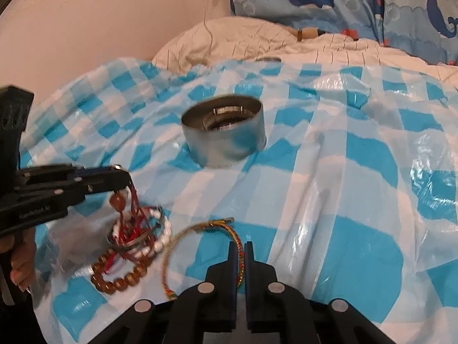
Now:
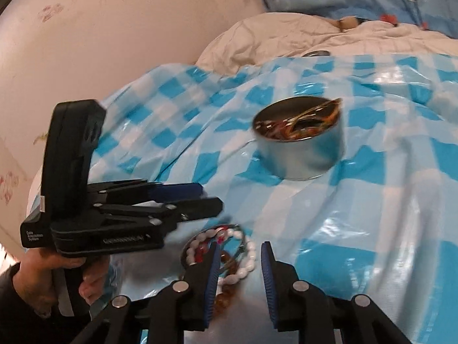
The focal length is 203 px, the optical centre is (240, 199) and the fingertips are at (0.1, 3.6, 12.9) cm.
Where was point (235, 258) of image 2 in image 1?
[152, 233]
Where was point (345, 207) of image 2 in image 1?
[250, 188]
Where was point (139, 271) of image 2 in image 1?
[73, 249]
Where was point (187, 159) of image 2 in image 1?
[126, 148]
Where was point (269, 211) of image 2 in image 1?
[187, 194]
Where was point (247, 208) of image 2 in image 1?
[169, 192]
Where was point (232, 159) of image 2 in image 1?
[164, 149]
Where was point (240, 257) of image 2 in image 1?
[158, 233]
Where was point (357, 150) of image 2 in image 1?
[275, 143]
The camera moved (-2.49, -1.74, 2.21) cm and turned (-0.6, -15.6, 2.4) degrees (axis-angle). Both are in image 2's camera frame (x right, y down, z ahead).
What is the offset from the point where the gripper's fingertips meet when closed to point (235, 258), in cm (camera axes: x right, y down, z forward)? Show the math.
In image 1: (152, 233)
Lens distortion: small
With the camera's turn undone = (152, 233) rotated by (0.6, 15.6, -2.4) degrees = (213, 231)
Shift in y = 231 - 258 = -27 px
Pixels from centre = 231 - 199 = 32 px
Depth = (focal length × move down - pixels from centre × move ahead) / shift = (203 × (-1.74) - 32 × 2.21) / (-27) = (-353.22 - 70.72) / (-27) = -423.94 / (-27) = 15.7 cm
Right of the camera ≈ -0.5 cm
Down from the camera ≈ 4.7 cm
From the fingertips = (right, down, depth) - fingertips = (-0.5, 4.7, 15.7) - (0.1, 3.6, 12.9) = (-0.6, 1.1, 2.8) cm
If I closed now, would that point be between the fingertips? no
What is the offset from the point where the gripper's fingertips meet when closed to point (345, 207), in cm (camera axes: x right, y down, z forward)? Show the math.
In image 1: (250, 188)
Lens distortion: too large to triangulate
Estimated depth ≈ 14.0 cm
Right of the camera ≈ 8.0 cm
Down from the camera ≈ 0.6 cm
From the fingertips = (right, down, depth) - fingertips = (8.0, 0.6, 14.0) - (0.1, 3.6, 12.9) = (7.9, -3.0, 1.1) cm
If I closed now, would that point be between the fingertips? no
